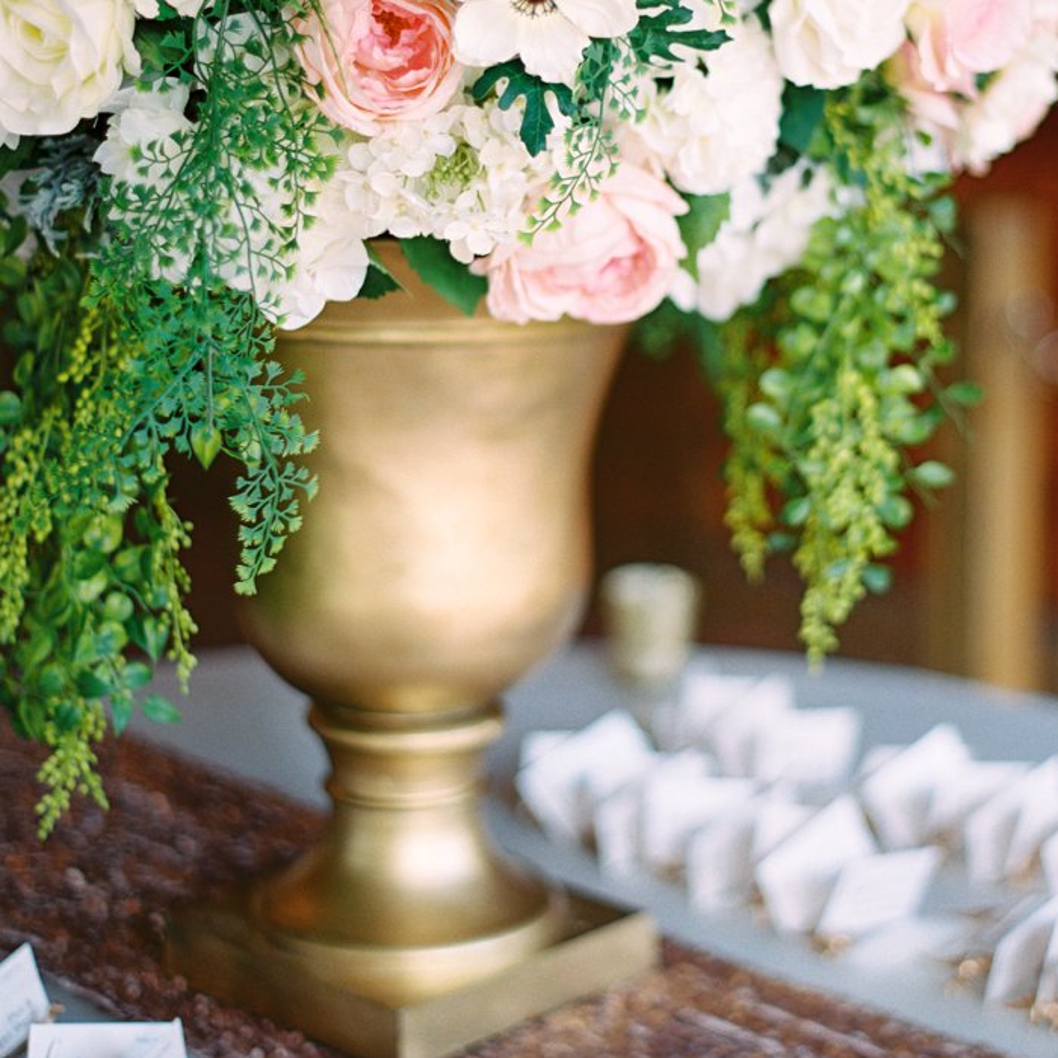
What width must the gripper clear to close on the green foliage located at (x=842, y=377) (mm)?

106 mm.

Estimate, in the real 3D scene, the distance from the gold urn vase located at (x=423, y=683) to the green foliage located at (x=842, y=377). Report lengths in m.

0.242 m.

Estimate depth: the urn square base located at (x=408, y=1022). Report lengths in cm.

139.1 cm.

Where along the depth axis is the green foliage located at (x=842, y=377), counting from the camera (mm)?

1482 mm.

